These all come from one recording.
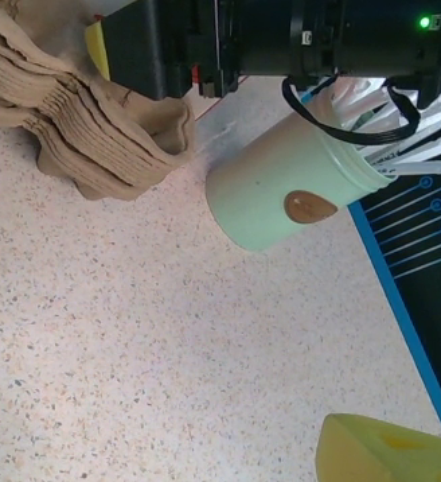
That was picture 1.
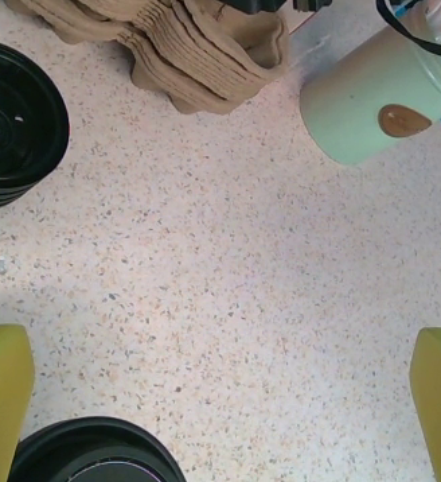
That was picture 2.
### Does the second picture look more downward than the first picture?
yes

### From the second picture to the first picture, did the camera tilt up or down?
up

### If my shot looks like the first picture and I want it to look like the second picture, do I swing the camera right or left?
left

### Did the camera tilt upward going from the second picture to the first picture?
yes

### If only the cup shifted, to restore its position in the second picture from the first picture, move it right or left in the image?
right

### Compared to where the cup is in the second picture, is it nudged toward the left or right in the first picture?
left

